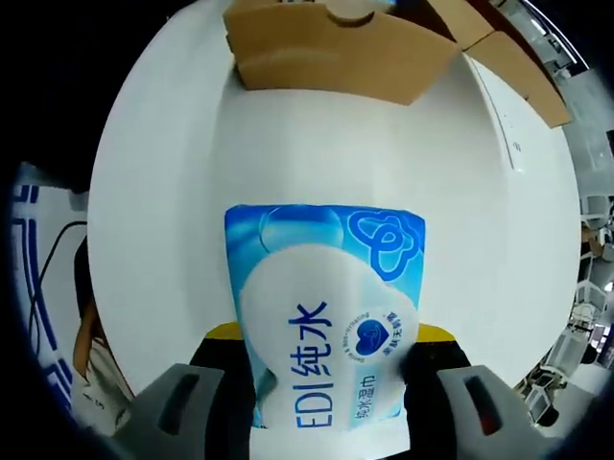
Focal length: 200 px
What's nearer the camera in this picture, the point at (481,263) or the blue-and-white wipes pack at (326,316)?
The blue-and-white wipes pack at (326,316).
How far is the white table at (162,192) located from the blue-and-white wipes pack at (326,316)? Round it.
Approximately 18 centimetres.
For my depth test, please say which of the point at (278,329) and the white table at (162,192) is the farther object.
The white table at (162,192).
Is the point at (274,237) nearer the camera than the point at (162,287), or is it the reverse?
The point at (274,237).
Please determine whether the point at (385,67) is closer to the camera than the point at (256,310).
No.
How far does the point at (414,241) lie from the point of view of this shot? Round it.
Approximately 7 centimetres.
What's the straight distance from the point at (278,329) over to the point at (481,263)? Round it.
Approximately 21 centimetres.
